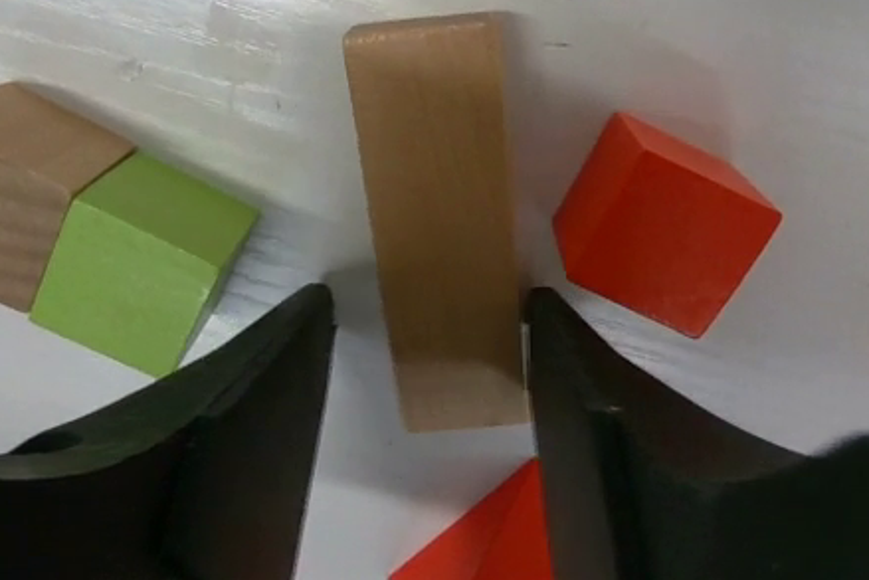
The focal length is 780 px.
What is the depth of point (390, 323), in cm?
14.0
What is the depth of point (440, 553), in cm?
16.8
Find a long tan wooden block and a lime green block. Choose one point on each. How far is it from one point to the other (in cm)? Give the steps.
Long tan wooden block: at (424, 78), depth: about 12.3 cm
Lime green block: at (151, 238), depth: about 11.9 cm
Offset across the image: about 4.9 cm
Depth offset = 12.3 - 11.9 = 0.4 cm
Straight-line distance = sqrt(offset across the image^2 + depth offset^2) = sqrt(4.9^2 + 0.4^2) = 4.9 cm
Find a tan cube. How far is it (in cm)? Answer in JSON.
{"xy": [0, 159], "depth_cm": 11.6}
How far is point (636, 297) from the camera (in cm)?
12.2
